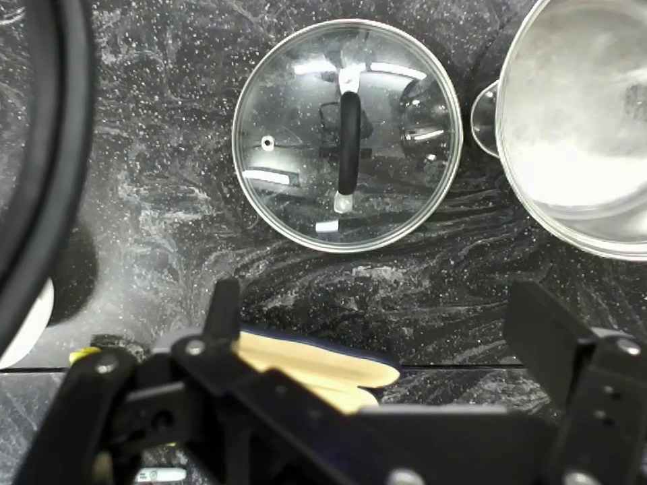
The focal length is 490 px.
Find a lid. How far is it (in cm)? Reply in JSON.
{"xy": [348, 135], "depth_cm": 31.1}
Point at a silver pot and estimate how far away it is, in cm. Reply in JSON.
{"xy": [596, 102], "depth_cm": 35.4}
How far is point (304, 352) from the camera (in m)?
0.37
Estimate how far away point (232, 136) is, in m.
0.38
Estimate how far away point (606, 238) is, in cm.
29.5
